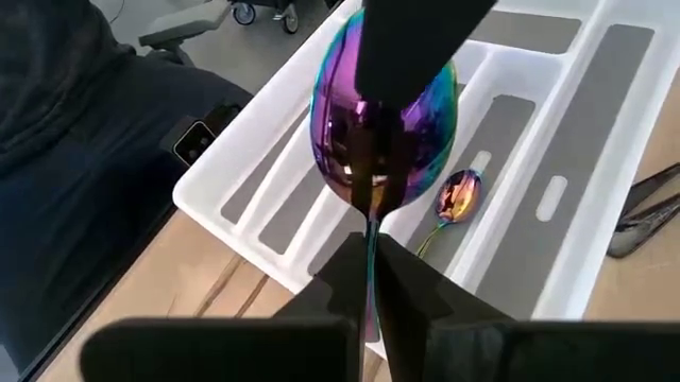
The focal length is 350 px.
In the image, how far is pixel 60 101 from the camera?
1.995 ft

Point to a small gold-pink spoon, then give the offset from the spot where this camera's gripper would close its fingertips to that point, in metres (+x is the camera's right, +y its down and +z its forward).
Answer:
[458, 197], offset (0.081, -0.013, 0.153)

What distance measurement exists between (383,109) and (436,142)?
0.018m

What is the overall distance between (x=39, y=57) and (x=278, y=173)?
0.575 m

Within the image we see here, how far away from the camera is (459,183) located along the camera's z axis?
0.266m

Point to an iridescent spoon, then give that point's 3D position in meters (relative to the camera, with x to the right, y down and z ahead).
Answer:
(384, 116), at (0.012, -0.018, 0.085)

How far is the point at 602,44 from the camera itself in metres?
0.314

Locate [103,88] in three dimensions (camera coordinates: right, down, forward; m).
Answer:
(-0.455, -0.200, 0.667)

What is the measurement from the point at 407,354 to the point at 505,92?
1.002 ft

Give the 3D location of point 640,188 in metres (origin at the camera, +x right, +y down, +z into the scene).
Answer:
(0.215, -0.002, 0.243)

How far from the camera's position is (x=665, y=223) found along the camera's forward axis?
229mm

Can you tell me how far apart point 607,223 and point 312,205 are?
0.207 metres

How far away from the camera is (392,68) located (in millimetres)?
61

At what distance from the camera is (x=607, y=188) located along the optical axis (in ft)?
0.798

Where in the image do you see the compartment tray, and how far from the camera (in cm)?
[239, 159], 34.3 cm

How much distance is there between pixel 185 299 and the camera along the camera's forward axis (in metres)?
0.303

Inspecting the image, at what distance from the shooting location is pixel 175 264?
32.7cm

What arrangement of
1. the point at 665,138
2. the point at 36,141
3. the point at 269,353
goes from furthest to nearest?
the point at 36,141, the point at 665,138, the point at 269,353

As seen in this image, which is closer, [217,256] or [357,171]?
[357,171]

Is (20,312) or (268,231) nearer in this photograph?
(268,231)
